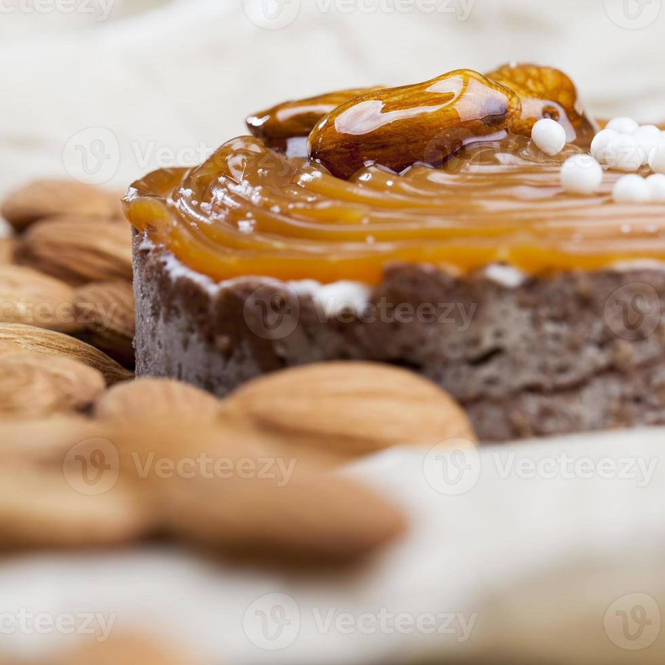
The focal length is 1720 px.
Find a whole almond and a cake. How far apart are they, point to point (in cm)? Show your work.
Whole almond: pixel (351, 408), depth ≈ 14.4 cm
Cake: pixel (532, 262), depth ≈ 15.2 cm
Gap in the image plane ≈ 2.0 cm
Depth gap = 15.2 − 14.4 = 0.8 cm
Distance = √(gap in the image plane² + depth gap²) = √(2.0² + 0.8²) = 2.2 cm
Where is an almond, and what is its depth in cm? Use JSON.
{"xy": [252, 495], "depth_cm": 13.1}
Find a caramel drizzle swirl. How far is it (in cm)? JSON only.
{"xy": [472, 218], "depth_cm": 15.9}
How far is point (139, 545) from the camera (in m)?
0.133
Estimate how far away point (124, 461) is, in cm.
13.5
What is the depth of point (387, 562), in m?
0.132
